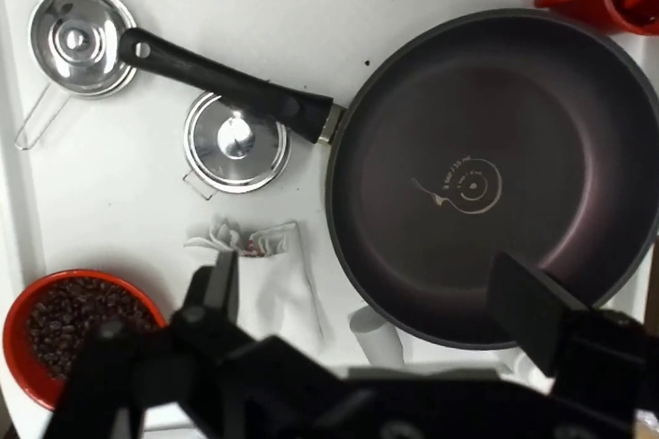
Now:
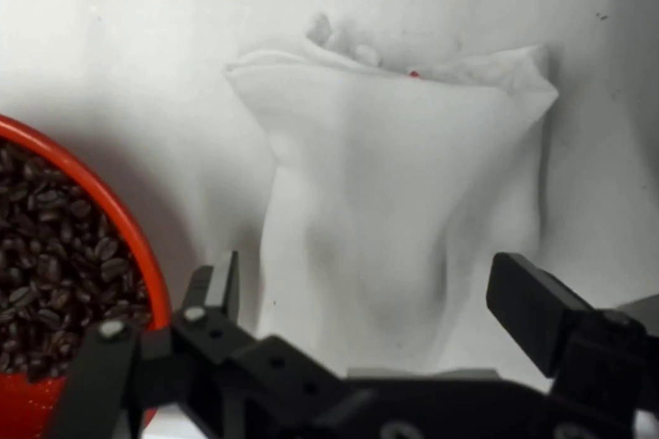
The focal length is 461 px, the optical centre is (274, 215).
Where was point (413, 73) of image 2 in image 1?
[253, 236]
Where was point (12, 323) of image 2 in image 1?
hidden
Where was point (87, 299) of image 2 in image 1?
hidden
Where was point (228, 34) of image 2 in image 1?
[182, 223]
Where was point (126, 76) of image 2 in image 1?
[139, 241]
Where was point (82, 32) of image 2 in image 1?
[120, 225]
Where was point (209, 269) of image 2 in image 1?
on the gripper
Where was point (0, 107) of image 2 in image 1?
[81, 257]
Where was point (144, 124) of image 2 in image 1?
[148, 259]
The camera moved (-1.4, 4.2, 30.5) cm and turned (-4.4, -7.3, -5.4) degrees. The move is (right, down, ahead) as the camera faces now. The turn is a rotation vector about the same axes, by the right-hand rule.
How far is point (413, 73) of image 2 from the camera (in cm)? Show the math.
In image 1: (253, 236)
Lens distortion: small
Corrected for the turn = (253, 236) rotated by (4.4, 7.3, 5.4) degrees = (312, 201)
Shift in y = 201 - 73 = 128 px
Pixels from centre = 201 - 215 = -14 px
Depth = (focal length * move down - pixels from centre * move ahead) / shift = (461 * 4.2 - (-14) * 30.5) / 128 = (1936.2 - (-427)) / 128 = 2363.2 / 128 = 18.5 cm
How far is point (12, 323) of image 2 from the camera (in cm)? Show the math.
In image 1: hidden, so can't triangulate
Depth ~ 22.4 cm
